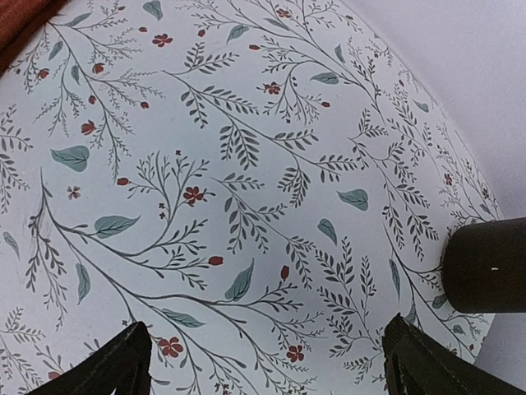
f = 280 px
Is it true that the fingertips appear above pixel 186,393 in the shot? yes
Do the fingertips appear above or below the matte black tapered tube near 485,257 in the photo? below
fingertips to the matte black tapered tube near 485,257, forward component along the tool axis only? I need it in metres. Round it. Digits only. 0.09
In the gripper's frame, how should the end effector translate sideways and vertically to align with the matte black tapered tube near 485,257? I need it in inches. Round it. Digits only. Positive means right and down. [8, 2]
